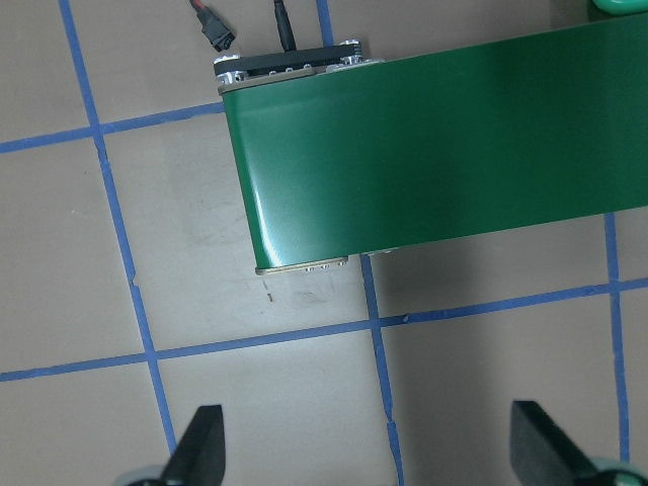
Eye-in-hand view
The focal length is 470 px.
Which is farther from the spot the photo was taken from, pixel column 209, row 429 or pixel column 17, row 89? Pixel column 17, row 89.
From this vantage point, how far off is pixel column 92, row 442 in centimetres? Approx. 52.1 centimetres.
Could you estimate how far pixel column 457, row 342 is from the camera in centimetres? Approx. 48.3 centimetres.
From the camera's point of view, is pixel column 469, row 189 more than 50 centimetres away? No.
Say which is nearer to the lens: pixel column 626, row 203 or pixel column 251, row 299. Pixel column 626, row 203.
